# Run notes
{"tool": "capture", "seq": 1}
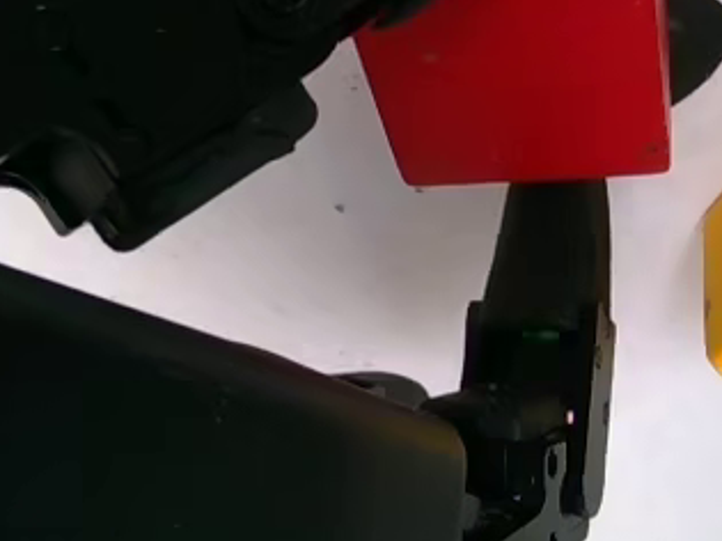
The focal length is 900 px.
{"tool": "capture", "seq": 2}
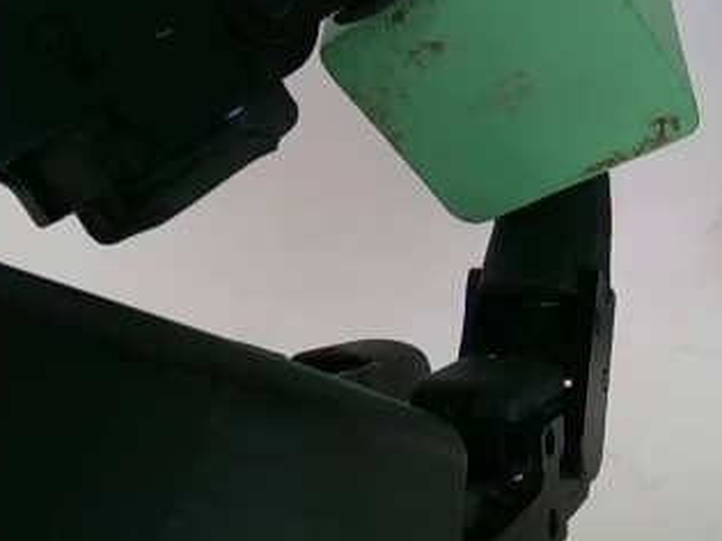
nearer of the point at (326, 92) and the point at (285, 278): The point at (326, 92).
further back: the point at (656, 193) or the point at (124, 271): The point at (124, 271).
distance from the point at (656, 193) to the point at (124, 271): 26.7 centimetres.
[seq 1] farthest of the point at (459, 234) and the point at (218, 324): The point at (218, 324).
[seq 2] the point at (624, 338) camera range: 49.2 centimetres.
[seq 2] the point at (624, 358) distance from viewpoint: 50.8 centimetres.
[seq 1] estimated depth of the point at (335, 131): 22.9 centimetres.
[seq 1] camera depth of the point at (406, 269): 26.3 centimetres.
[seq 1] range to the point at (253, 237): 26.9 centimetres.
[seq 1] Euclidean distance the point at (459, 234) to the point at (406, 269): 2.3 centimetres.
